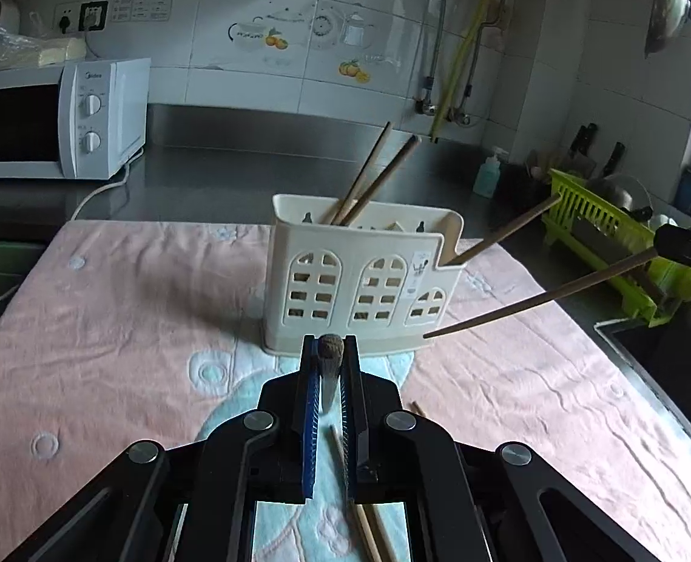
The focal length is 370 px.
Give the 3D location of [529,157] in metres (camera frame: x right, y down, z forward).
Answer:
(0.626, -0.403, 1.102)

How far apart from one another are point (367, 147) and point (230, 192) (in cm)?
54.6

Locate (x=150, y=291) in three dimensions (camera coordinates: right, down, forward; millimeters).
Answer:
(-225, 15, 392)

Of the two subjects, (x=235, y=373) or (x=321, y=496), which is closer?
(x=321, y=496)

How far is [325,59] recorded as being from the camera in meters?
0.94

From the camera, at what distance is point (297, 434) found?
3.06 inches

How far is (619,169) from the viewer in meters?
0.89

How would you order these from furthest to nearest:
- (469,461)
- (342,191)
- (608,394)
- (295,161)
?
(295,161) → (342,191) → (608,394) → (469,461)

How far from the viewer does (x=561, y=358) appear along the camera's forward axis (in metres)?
0.44

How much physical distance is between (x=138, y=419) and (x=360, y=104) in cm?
103.9

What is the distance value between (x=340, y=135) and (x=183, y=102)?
1.561ft

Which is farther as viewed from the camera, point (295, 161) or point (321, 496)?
point (295, 161)

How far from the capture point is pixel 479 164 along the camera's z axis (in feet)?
3.92

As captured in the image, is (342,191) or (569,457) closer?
(569,457)

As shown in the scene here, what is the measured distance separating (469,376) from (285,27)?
0.97 meters

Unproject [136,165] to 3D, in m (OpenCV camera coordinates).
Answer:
(-0.497, -0.266, 0.758)

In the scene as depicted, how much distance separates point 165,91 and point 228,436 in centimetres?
107.3

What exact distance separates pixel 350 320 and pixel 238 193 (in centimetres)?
47.2

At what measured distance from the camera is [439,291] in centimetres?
37.4

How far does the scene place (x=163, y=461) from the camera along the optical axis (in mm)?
64

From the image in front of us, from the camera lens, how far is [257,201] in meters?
0.70

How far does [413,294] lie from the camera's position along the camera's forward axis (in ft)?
1.18

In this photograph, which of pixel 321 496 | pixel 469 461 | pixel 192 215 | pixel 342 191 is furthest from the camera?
pixel 342 191
